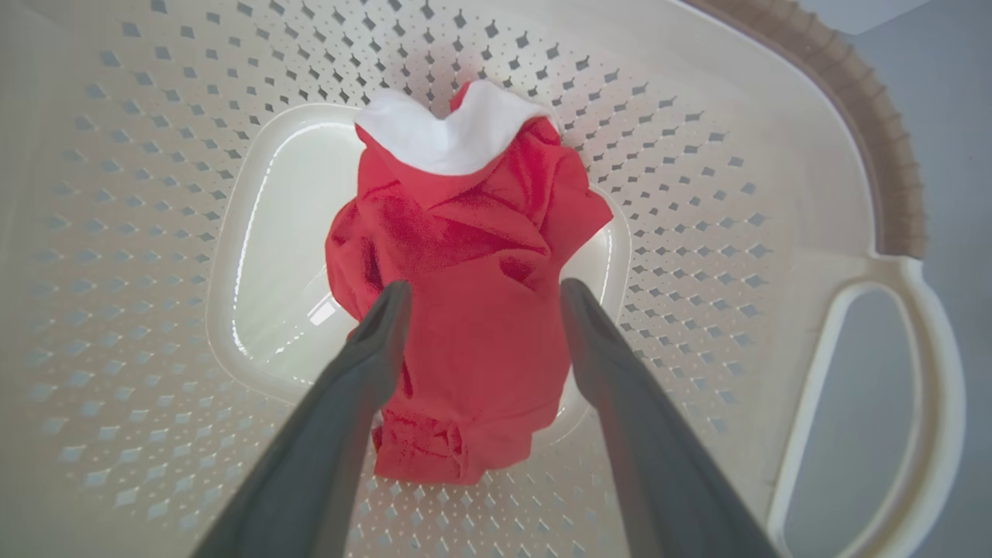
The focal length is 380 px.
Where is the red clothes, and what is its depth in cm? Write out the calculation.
Position in the image: (465, 233)
Edge pixels: (408, 481), (502, 88)
Size in the image = sqrt((502 - 408)**2 + (481 - 88)**2) = 404 px
True size ~ 20.7 cm
Distance = focal length * true size / size in the image = 380 * 20.7 / 404 = 19.5 cm
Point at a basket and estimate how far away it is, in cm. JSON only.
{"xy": [775, 193], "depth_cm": 15.0}
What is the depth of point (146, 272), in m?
0.18
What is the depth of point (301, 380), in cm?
24.7
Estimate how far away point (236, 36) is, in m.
0.16
